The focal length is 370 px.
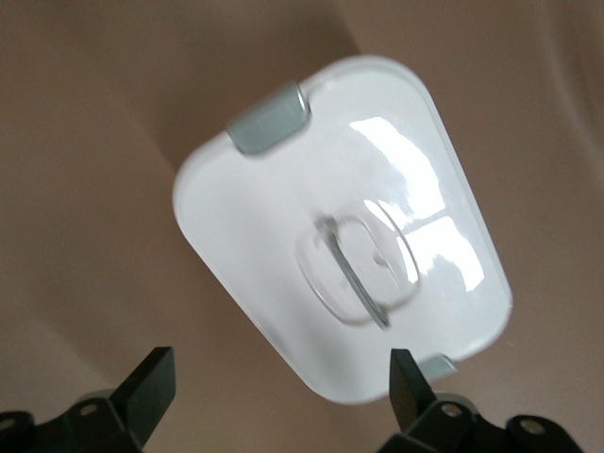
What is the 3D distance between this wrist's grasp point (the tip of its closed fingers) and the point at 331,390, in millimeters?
263

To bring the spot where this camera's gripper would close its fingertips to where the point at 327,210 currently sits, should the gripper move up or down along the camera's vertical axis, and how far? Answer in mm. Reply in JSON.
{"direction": "up", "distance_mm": 79}

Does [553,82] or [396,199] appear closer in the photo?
[396,199]

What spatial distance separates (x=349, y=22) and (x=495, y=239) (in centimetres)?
34.4

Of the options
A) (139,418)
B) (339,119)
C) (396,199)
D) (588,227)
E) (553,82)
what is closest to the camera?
(139,418)

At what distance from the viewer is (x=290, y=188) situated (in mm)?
303

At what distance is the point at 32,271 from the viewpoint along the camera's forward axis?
49.2 centimetres

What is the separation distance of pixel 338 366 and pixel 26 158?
0.43 metres

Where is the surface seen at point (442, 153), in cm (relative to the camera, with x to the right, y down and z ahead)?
(11.2, -6.3, 29.7)

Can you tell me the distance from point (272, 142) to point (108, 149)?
25.8 centimetres

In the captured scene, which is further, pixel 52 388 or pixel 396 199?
pixel 52 388

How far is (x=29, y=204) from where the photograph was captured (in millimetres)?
454

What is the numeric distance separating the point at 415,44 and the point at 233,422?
0.63 m

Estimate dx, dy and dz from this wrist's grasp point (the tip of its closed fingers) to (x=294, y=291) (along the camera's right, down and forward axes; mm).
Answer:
(1, -5, 183)

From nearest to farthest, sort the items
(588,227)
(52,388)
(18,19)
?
(18,19)
(588,227)
(52,388)

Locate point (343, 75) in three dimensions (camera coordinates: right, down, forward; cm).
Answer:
(2.8, -11.5, 27.0)

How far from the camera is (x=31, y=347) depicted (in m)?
0.54

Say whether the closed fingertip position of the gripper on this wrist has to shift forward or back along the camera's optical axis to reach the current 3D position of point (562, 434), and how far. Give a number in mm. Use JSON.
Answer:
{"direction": "back", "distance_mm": 70}

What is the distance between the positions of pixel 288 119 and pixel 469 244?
0.20 meters

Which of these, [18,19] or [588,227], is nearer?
[18,19]

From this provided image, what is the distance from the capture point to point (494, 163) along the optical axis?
46.5 centimetres

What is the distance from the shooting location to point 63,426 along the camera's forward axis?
100 millimetres

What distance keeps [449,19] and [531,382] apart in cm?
59.5

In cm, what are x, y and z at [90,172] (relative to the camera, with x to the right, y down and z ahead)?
(-26.2, -7.1, 44.2)

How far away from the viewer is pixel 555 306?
563 millimetres

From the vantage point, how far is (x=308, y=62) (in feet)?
1.33

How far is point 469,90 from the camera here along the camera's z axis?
1.400ft
